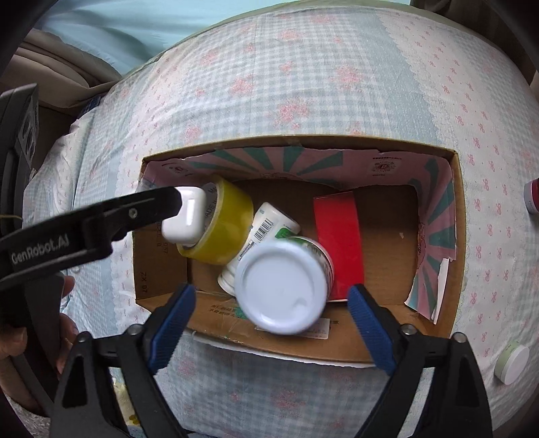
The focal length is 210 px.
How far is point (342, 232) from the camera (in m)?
0.18
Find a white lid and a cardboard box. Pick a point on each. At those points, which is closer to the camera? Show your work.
White lid: at (281, 285), depth: about 13.8 cm
Cardboard box: at (386, 209), depth: about 20.3 cm
Depths: 13.8 < 20.3
Closer: white lid
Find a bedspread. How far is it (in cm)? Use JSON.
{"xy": [354, 70], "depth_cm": 21.7}
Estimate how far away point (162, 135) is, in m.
0.33
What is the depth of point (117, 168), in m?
0.38
